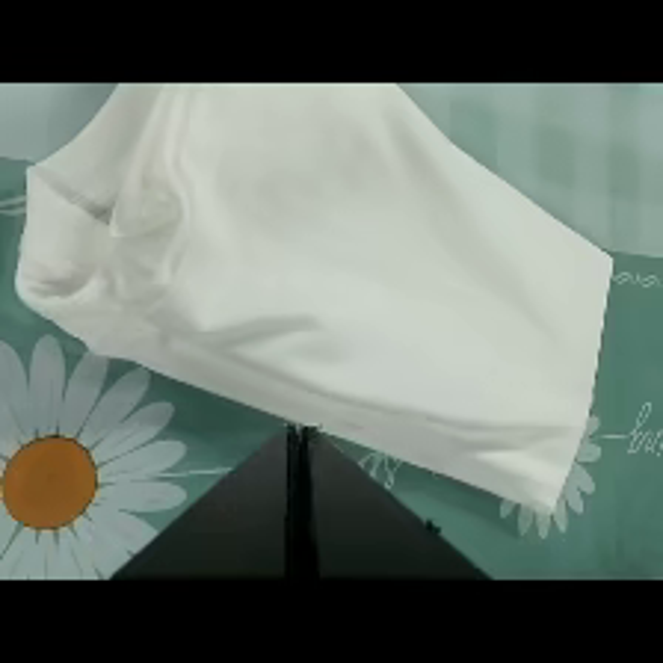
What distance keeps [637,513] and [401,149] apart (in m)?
0.325

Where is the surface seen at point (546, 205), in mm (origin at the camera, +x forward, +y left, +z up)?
(474, -158, 92)

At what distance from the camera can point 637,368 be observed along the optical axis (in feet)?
1.730

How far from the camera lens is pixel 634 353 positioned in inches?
20.68

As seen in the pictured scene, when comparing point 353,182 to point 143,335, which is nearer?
point 143,335

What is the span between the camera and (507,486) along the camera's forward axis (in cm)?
44.5

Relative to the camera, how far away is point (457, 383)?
42.3 centimetres

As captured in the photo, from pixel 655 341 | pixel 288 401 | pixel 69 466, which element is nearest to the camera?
pixel 69 466

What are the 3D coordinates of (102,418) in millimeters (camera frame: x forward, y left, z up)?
(305, 89, -33)

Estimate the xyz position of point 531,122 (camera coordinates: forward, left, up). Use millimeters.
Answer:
(467, -146, 145)

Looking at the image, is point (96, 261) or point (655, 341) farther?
point (655, 341)

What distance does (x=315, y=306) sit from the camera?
368 millimetres

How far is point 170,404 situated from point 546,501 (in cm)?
27.1

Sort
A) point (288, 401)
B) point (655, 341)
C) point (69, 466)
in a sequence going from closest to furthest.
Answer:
point (69, 466), point (288, 401), point (655, 341)

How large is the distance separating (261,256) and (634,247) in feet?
1.053

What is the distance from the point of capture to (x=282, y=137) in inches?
14.11

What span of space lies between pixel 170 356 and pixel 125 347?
2.1cm

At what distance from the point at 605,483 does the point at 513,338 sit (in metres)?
0.138

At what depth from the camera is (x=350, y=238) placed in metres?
0.382

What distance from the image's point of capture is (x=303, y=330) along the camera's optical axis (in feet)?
1.193

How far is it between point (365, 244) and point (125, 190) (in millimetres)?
134

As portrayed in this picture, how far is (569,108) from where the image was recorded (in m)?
0.491

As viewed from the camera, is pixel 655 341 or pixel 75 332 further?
pixel 655 341
